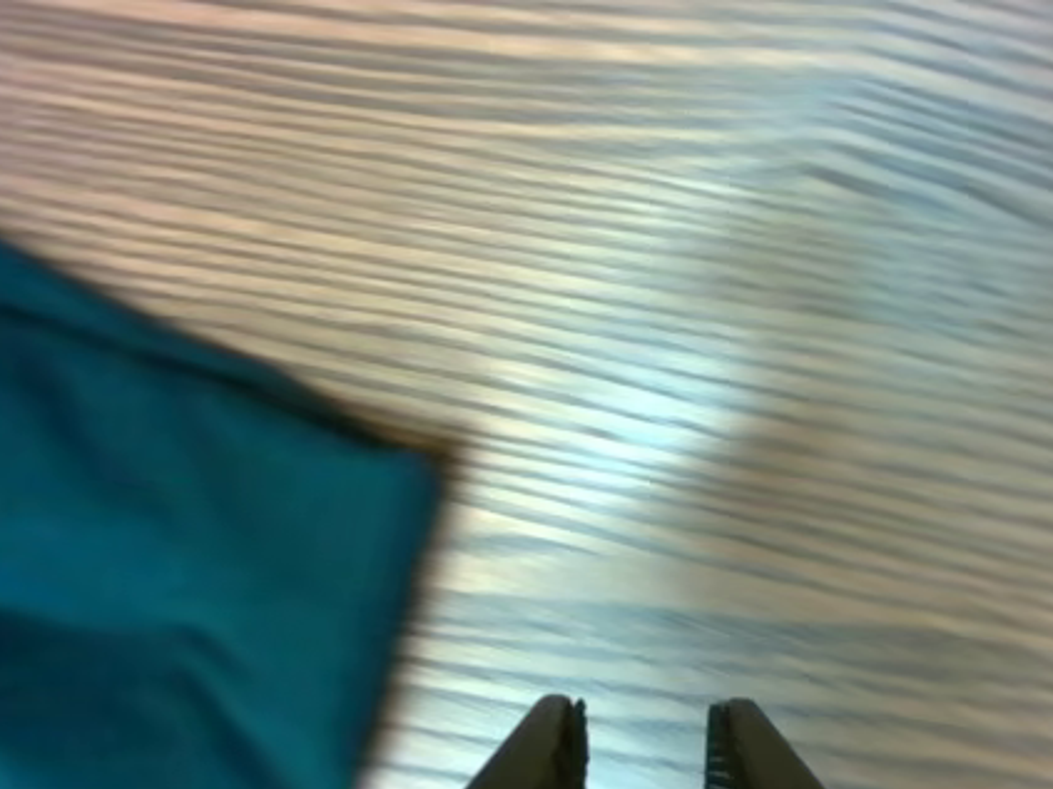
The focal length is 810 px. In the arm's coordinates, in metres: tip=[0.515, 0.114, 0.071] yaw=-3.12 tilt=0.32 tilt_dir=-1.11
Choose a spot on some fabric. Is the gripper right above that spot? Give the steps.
Fabric: at (143, 531)
Where the gripper would land: (694, 563)
Offset right in the picture ≈ -0.131 m
Offset up in the picture ≈ 0.001 m
Picture right, in the arm's axes = (cos(yaw), sin(yaw)) = (cos(-3.12), sin(-3.12)) = (-1.000, -0.022)
Picture up, in the arm's axes = (-sin(yaw), cos(yaw)) = (0.022, -1.000)
Move = offset right × picture right + offset up × picture up = -0.131 × (-1.000, -0.022) + 0.001 × (0.022, -1.000) = (0.131, 0.002) m
Target = tip + move = (0.515, 0.114) + (0.131, 0.002) = (0.646, 0.116) m
Distance to move = √(0.131² + 0.002²) = 0.131 m
Lined up (within 0.02 m)? 0.131 ≥ 0.02, so no
